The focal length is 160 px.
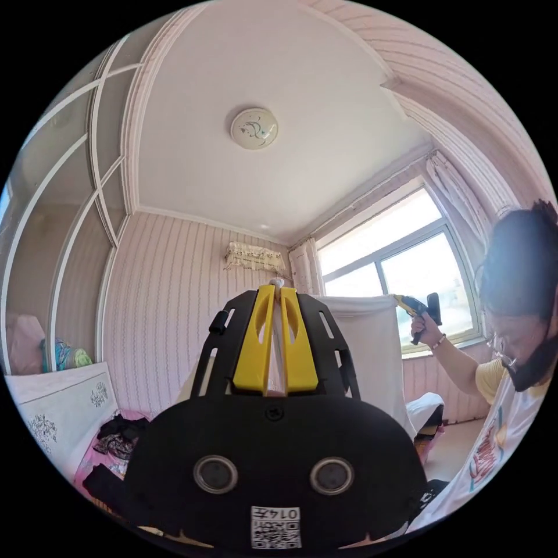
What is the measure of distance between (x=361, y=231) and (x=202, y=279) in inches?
104.79

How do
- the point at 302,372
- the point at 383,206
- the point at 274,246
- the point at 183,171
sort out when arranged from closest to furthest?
the point at 302,372, the point at 183,171, the point at 383,206, the point at 274,246

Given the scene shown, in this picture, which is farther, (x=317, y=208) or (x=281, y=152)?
(x=317, y=208)

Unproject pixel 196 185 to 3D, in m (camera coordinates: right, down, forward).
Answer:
(-1.169, -1.364, 1.813)

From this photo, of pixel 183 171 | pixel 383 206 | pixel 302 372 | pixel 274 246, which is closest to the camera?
pixel 302 372

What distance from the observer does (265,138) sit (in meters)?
1.27

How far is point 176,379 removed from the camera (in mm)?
1550

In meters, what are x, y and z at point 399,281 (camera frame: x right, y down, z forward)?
(1.573, -0.054, 1.852)

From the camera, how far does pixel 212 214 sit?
240.4 centimetres

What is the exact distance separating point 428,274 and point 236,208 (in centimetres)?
288.4

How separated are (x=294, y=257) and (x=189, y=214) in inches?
83.63

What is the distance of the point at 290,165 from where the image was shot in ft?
5.88

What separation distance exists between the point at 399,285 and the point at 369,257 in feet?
2.13

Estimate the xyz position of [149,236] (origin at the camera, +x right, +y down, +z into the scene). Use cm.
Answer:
(-189.0, -69.4, 181.5)

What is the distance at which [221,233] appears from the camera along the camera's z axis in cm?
261.5

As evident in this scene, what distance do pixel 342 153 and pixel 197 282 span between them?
262.1 centimetres

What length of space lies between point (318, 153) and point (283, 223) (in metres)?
1.43

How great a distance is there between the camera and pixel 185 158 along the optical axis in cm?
141.1

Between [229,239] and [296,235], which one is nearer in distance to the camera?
[229,239]

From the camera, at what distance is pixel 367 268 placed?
7.595ft

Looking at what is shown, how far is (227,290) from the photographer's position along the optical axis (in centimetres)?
236.1

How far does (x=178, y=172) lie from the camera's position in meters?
1.55

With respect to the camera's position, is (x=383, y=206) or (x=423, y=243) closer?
(x=423, y=243)
